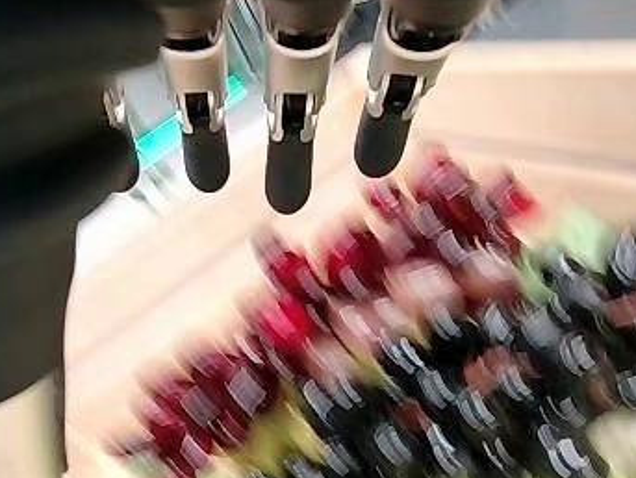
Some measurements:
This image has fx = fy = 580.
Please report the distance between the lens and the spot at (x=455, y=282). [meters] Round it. 0.23m
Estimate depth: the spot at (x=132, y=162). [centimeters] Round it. 7cm
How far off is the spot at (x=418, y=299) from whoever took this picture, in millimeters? 230mm
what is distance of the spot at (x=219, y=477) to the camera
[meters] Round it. 0.22m
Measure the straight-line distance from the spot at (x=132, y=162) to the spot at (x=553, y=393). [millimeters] 155mm
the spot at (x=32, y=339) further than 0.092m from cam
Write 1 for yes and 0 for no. 0
